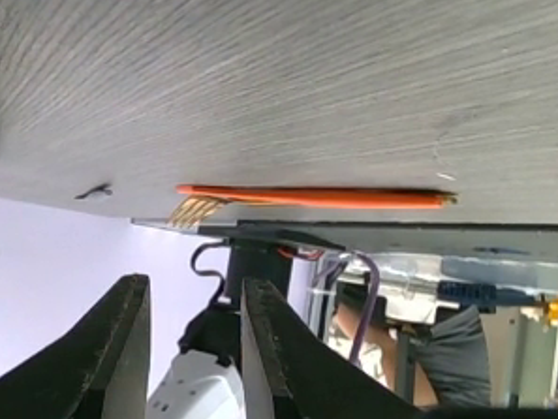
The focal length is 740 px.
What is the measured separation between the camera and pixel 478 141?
0.622 ft

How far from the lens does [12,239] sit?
897 millimetres

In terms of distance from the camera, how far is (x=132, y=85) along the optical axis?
0.179m

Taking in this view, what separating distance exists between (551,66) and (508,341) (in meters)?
5.100

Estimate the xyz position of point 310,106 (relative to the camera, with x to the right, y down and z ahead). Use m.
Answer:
(0.007, -0.025, 0.176)

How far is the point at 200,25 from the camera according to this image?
127 mm

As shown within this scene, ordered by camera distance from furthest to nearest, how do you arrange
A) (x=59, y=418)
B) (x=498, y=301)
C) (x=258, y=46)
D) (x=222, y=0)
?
(x=498, y=301) → (x=258, y=46) → (x=222, y=0) → (x=59, y=418)

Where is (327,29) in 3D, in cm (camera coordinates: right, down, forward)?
(0.8, -2.9, 12.0)

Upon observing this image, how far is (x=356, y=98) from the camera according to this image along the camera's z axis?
0.534ft

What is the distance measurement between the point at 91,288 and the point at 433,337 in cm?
106.6

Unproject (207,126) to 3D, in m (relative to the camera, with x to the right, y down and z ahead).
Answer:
(-0.022, -0.025, 0.221)

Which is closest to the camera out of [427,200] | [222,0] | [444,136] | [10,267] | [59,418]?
[59,418]

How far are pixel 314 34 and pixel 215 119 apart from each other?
88 mm

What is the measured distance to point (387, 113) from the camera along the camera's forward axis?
0.173m

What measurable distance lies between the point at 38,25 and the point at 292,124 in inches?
3.16

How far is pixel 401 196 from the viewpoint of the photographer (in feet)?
0.965

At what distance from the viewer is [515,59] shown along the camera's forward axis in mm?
124

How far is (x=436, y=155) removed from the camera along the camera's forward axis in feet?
0.699

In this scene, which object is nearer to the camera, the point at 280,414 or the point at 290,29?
the point at 280,414

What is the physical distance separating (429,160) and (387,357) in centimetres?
155.8

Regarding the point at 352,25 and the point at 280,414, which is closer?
the point at 280,414

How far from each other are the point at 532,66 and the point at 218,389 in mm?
549

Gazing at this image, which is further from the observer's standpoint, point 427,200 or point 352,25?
point 427,200
